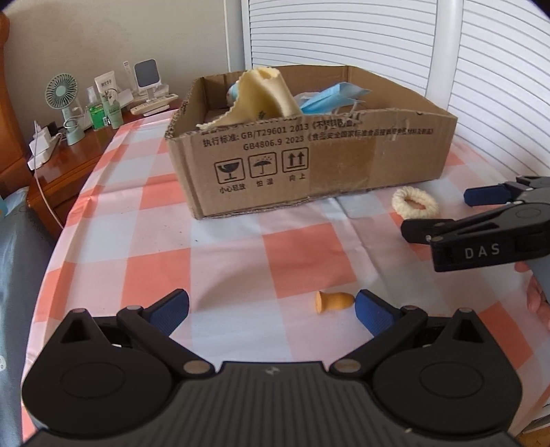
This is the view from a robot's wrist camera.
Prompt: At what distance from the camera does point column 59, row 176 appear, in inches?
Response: 15.9 in

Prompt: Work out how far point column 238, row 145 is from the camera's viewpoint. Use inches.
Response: 6.5 in

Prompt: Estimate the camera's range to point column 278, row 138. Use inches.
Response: 6.5 in

